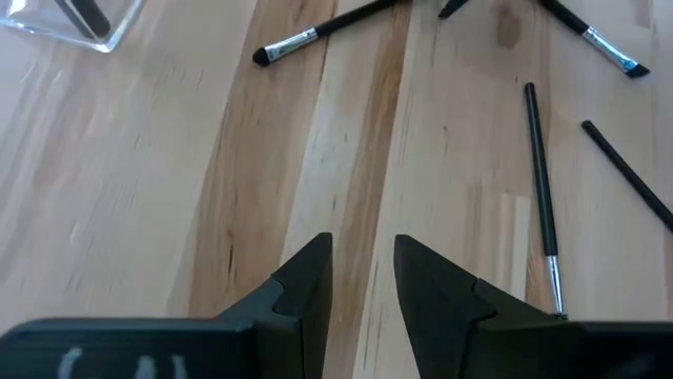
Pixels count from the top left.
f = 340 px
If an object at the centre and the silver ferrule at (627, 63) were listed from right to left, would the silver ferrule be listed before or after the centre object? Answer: before
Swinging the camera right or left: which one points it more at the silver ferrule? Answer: right
